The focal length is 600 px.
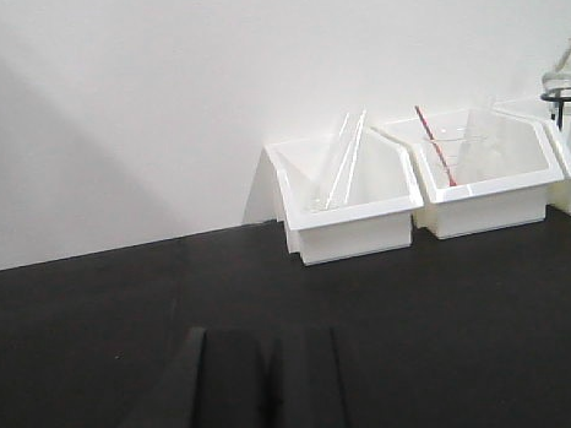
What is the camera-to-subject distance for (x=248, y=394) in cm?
9.4

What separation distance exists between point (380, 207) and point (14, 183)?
520 millimetres

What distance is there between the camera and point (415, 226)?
0.772 m

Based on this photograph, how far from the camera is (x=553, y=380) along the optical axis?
436 mm

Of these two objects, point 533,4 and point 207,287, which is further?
point 533,4

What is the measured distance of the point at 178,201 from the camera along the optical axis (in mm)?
889

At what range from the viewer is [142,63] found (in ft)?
2.713

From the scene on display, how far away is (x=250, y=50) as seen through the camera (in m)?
0.841

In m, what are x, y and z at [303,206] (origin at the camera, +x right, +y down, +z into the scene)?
(0.025, -0.011, 0.856)

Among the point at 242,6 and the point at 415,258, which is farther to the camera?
the point at 242,6

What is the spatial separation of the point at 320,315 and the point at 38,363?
10.90 inches

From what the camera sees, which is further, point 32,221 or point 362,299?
point 32,221

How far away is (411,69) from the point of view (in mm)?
878

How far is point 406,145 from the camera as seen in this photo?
73.1 cm

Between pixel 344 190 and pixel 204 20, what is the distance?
30.4cm

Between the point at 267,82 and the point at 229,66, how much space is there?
5.8cm

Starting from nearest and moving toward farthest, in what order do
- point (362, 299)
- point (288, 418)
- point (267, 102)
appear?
point (288, 418) < point (362, 299) < point (267, 102)

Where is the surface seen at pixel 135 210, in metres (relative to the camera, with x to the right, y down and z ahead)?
(-0.220, -0.006, 0.884)

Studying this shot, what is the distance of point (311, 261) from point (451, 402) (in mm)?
302

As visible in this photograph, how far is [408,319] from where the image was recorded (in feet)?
1.812

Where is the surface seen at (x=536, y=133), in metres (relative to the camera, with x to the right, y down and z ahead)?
(0.292, -0.095, 0.720)

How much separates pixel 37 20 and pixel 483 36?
2.016ft

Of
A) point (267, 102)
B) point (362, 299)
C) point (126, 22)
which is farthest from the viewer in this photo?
point (267, 102)
